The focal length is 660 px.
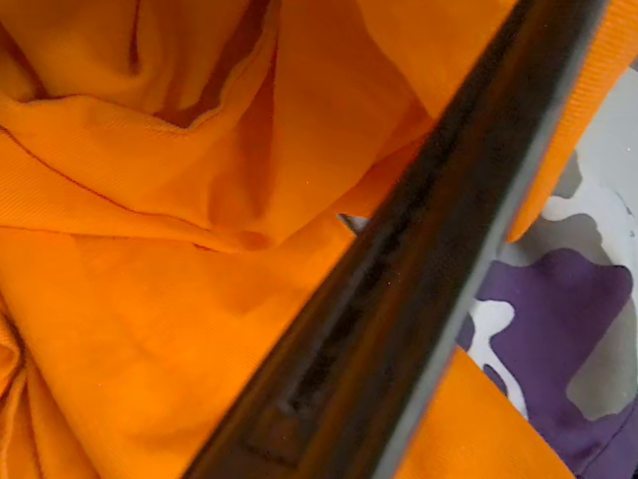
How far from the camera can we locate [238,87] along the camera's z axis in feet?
0.777

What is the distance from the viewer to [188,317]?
26.7 centimetres

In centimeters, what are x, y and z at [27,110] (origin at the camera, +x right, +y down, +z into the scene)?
(-10.4, -4.4, 22.1)

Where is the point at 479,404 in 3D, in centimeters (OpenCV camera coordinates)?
(5.9, 6.3, 30.5)

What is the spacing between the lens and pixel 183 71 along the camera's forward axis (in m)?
0.236

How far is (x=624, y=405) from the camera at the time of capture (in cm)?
35.8

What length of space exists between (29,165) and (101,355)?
7.2cm

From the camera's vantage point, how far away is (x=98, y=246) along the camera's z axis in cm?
25.7

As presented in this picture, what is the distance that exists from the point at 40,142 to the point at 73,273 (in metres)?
0.050

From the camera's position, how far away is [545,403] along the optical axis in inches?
13.97

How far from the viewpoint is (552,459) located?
0.312 m

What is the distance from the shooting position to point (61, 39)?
0.736 ft

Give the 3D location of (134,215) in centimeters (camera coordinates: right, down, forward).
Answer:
(-7.0, -0.9, 24.6)

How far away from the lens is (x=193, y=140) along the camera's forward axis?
0.236m
